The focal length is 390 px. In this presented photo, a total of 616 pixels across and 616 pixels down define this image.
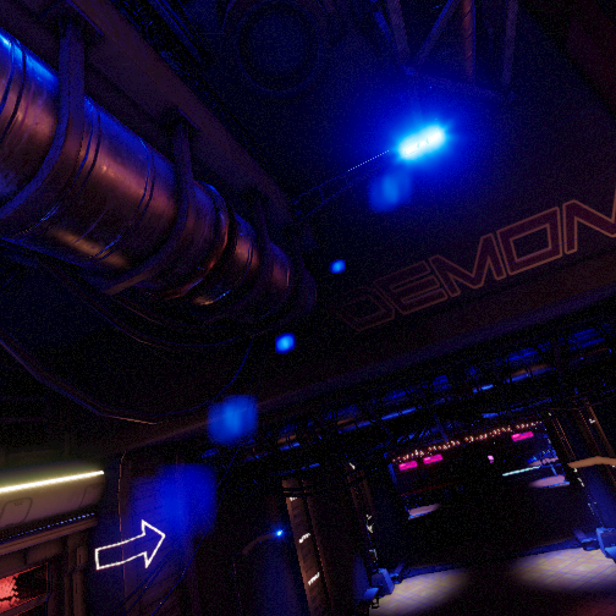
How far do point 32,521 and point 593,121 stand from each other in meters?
14.7

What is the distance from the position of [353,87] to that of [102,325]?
9.64m

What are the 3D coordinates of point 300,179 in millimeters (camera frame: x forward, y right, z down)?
(10388, -198, -3467)

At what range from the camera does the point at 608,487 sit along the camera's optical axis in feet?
64.8

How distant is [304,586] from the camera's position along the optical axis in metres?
16.4

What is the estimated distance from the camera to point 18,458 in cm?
982

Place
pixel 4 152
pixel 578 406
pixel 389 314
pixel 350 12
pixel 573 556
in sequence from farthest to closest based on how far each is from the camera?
pixel 573 556 > pixel 350 12 > pixel 578 406 > pixel 389 314 > pixel 4 152

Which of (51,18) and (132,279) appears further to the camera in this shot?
(132,279)

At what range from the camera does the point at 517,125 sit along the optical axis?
829 centimetres

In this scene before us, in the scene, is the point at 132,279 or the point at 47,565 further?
the point at 47,565

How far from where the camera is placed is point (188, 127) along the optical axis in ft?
17.0

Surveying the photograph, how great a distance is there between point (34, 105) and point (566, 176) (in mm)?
8583

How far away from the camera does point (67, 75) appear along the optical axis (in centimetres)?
347

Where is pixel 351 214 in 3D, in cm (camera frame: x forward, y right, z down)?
(937, 106, -227)

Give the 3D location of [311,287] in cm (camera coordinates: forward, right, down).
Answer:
(855, 8, -46)

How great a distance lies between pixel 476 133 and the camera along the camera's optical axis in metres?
8.64

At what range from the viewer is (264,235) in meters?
6.55

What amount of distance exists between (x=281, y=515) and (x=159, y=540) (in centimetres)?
732

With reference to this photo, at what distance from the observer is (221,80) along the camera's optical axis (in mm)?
13162

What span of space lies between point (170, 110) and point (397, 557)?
30.6m

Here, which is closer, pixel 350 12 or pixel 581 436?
pixel 350 12

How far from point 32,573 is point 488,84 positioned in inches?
614

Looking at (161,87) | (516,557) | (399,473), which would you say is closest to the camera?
(161,87)
